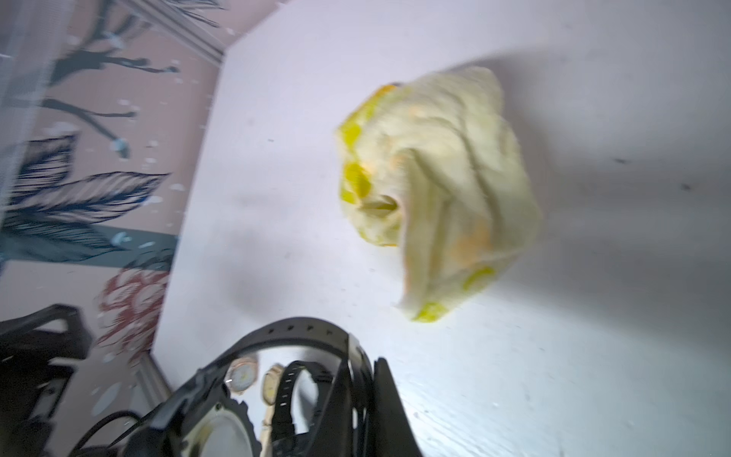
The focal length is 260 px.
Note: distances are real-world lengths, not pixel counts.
Could you work out the distance between the spot at pixel (152,341) and the spot at pixel (345,245)?
roughly 0.675 metres
Check whether the distance from the camera to the spot at pixel (399,201) exceeds 0.1 metres. True or false?
true
Compute the depth of the spot at pixel (328,84) in camera coordinates.
roughly 0.349 metres
the depth at the spot at pixel (131,53)?
roughly 0.568 metres
Which sits further from the lens, the spot at pixel (610,317) or the spot at pixel (345,245)?
the spot at pixel (345,245)
How big is the depth gap between the spot at pixel (152,341) and the spot at pixel (375,158)?
roughly 0.444 metres
Q: distance between the spot at pixel (375,158) and the spot at pixel (328,84)?
roughly 0.209 metres
Kindly provide the distance between the spot at pixel (131,53) and the spot at pixel (399,201).
roughly 0.758 metres
